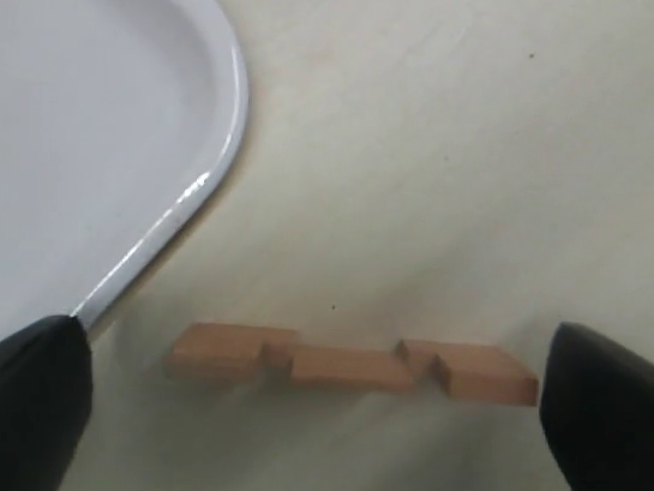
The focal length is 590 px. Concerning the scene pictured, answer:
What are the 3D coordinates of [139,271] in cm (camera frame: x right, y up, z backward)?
(-4.4, -0.6, -13.8)

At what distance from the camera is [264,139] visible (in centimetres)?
13.7

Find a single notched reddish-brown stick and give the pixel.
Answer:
(353,363)

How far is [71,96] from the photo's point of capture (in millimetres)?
135

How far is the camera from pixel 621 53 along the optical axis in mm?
137

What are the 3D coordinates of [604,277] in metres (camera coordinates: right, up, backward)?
(0.065, -0.008, -0.140)

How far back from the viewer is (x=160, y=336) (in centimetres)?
14.0

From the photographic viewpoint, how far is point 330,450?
0.142m

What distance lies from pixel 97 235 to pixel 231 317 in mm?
36

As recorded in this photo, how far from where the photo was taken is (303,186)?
13.8 cm

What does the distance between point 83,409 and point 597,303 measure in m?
0.115

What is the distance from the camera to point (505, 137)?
13.8 cm

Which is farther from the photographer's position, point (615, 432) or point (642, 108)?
point (642, 108)

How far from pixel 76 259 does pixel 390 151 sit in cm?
7.7

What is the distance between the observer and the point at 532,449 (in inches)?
5.62

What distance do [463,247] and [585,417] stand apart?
0.154 ft

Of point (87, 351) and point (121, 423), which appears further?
point (121, 423)

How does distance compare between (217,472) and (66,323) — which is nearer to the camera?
(66,323)

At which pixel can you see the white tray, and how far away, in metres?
(88,127), 0.136 metres
